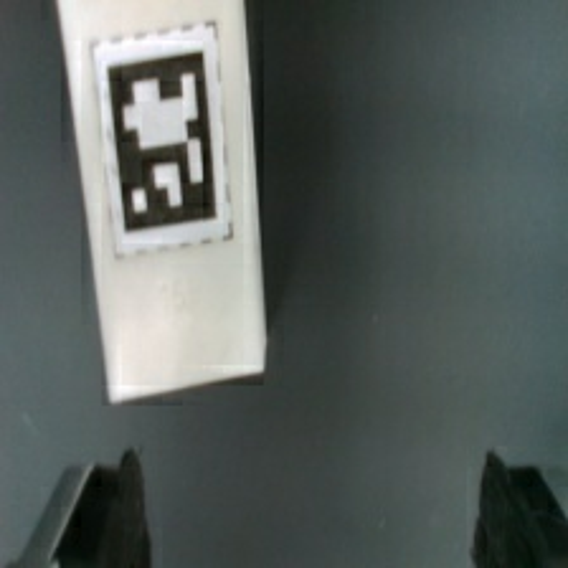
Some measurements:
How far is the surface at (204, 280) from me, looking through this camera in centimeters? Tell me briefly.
Approximately 8.9 cm.

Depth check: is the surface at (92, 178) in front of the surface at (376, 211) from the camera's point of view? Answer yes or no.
yes

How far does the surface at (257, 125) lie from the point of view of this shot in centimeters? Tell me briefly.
Estimated at 11.8 cm.

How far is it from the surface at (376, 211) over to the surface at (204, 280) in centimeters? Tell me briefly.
Just about 5.9 cm.

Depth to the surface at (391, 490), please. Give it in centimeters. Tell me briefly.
Roughly 13.9 cm.

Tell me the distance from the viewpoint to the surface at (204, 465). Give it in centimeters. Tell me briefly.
Somewhere near 13.4 cm.

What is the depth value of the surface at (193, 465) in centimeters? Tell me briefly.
Close to 13.4 cm.

